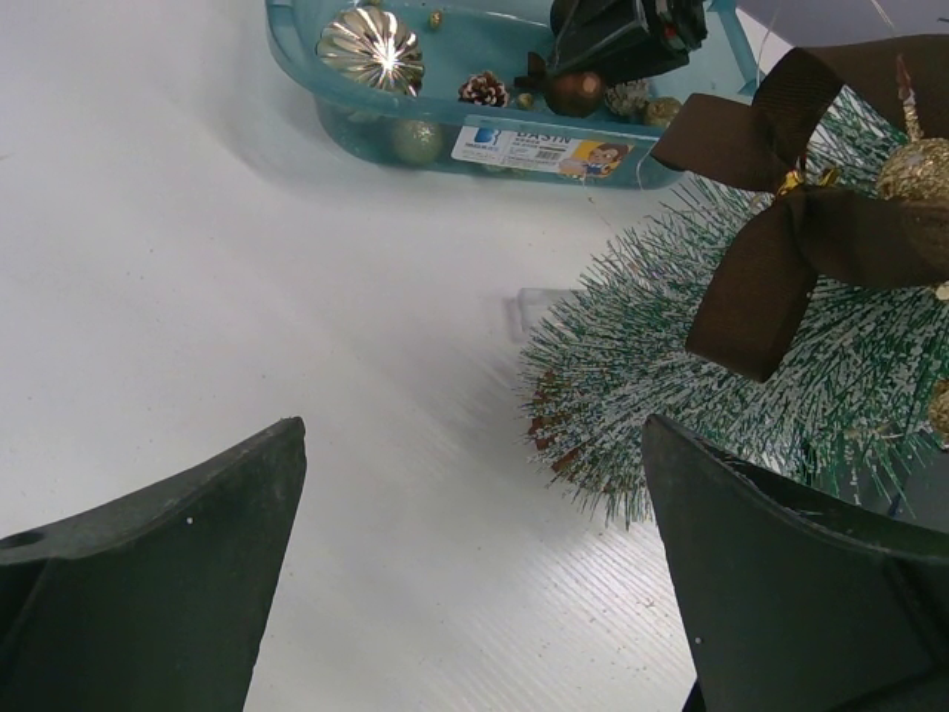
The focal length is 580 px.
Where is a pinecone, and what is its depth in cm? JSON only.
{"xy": [485, 89], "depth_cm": 44.0}
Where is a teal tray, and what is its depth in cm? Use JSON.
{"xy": [482, 36], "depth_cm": 51.5}
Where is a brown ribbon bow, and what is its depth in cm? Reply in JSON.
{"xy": [845, 236], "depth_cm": 12.0}
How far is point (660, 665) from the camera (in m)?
0.327
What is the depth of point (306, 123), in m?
0.431
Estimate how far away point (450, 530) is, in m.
0.331
